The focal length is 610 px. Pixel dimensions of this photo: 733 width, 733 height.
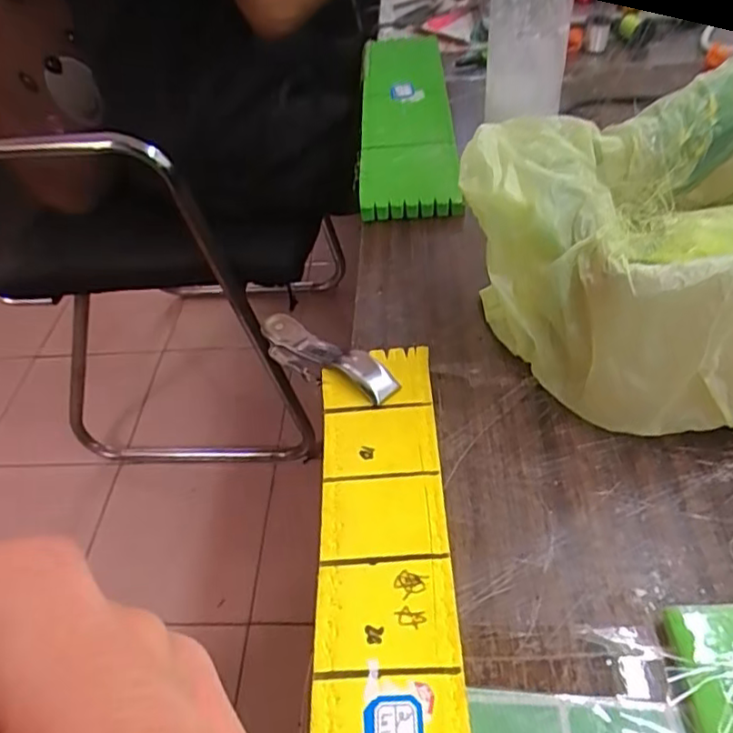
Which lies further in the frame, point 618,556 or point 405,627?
point 618,556

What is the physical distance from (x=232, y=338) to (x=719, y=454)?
4.058 feet

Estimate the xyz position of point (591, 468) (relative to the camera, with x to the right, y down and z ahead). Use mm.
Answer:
(112, 51, 305)

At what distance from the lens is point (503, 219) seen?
1.006 feet

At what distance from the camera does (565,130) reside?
0.338 metres

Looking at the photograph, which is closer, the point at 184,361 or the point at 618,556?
the point at 618,556

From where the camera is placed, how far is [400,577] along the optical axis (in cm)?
26.0

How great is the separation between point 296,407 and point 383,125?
629 millimetres

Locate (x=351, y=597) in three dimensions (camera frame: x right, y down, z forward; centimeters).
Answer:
(-0.6, 9.6, 25.6)

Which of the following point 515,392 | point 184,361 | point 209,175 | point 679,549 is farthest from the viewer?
point 184,361

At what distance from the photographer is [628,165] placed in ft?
1.109

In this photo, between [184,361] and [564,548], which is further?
[184,361]

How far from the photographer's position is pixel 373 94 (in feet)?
2.006

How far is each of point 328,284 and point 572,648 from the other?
1392mm

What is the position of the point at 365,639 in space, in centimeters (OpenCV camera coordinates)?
(-0.1, 10.8, 24.3)

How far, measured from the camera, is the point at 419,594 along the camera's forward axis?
0.835 ft

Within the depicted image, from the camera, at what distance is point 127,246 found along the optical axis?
919mm

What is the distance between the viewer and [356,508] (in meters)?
0.286

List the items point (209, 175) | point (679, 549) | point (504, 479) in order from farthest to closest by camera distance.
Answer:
1. point (209, 175)
2. point (504, 479)
3. point (679, 549)

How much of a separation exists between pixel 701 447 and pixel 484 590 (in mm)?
136

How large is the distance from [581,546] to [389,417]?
0.362 feet

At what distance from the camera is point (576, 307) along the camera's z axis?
0.946 feet

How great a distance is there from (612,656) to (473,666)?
55 millimetres
